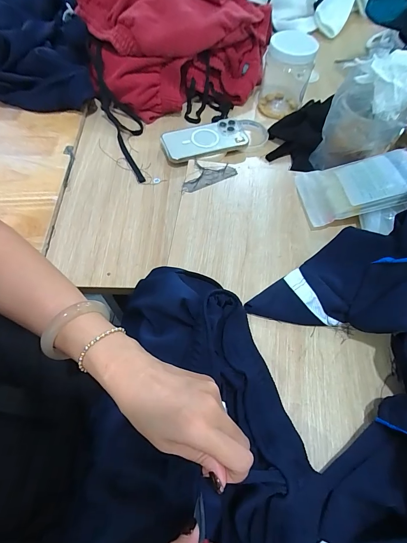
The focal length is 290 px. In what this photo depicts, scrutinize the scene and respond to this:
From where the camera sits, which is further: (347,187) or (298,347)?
(347,187)

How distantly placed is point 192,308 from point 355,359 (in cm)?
21.5

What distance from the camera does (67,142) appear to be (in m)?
0.59

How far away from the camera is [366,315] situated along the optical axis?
13.80 inches

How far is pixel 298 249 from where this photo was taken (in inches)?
17.28

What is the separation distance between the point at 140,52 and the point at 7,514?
2.371 ft

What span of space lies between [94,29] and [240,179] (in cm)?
42.7

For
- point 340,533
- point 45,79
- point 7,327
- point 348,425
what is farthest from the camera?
point 45,79

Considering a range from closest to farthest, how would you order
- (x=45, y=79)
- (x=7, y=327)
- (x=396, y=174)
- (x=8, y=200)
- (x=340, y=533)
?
(x=340, y=533)
(x=7, y=327)
(x=396, y=174)
(x=8, y=200)
(x=45, y=79)

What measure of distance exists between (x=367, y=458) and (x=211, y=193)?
40.6 centimetres

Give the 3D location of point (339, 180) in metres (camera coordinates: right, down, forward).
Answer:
(0.211, -0.139, 0.460)

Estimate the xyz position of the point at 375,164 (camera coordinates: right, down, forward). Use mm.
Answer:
(268, -164, 465)

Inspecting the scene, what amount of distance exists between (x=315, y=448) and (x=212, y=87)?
687 millimetres

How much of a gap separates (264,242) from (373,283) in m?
0.16

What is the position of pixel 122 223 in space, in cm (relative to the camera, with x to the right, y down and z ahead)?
(-13.8, -7.9, 50.8)

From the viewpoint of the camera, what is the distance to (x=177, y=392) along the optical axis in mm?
233

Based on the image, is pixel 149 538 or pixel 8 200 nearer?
pixel 149 538

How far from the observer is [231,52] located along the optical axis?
0.64 m

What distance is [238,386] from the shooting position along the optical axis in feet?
1.05

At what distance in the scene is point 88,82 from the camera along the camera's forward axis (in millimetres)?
630

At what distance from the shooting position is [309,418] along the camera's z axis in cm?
32.3

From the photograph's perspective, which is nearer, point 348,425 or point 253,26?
point 348,425

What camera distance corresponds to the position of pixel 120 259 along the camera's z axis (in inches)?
18.60
